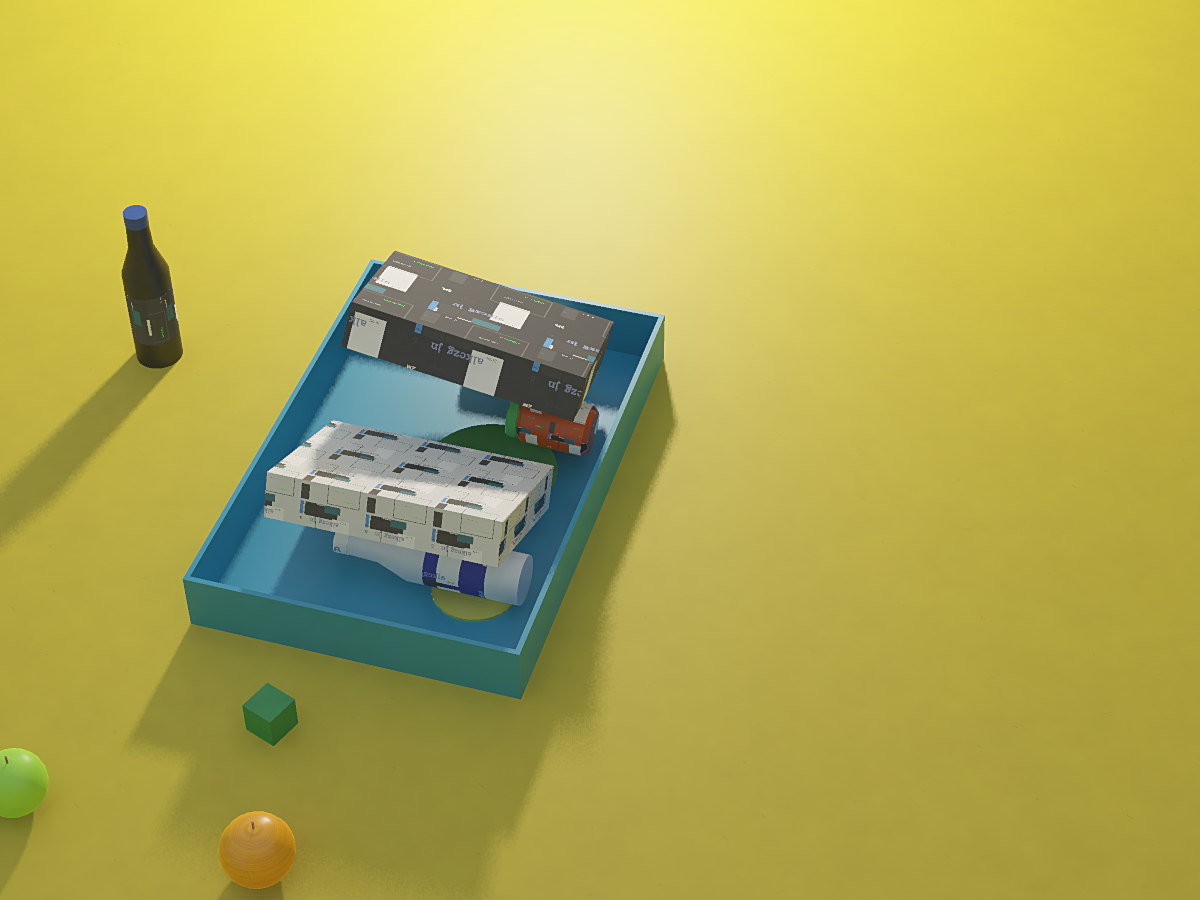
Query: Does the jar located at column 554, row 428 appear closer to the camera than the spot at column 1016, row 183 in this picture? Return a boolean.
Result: True
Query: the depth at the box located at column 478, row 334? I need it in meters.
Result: 2.71 metres.
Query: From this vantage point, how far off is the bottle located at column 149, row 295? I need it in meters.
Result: 2.87 metres.
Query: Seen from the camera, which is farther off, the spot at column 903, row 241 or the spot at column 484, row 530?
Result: The spot at column 903, row 241.
